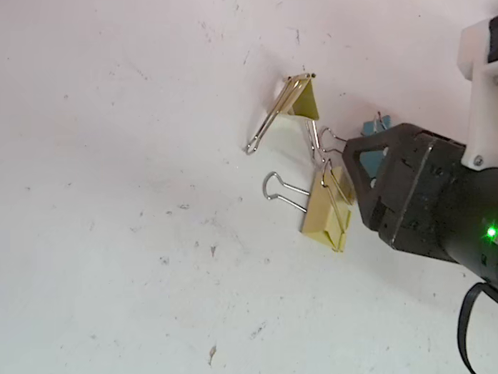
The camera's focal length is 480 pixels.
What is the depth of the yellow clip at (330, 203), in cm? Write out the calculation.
True span ≈ 5.7 cm
Endpoints: (321, 242), (340, 167)
Span in pixels = √((340 − 321)² + (242 − 167)²) = 77 px
Depth = focal length × true span / span in pixels = 480 × 5.7 / 77 = 35.5 cm
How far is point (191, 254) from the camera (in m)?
0.330
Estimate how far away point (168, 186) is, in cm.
34.5
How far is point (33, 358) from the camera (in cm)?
28.4
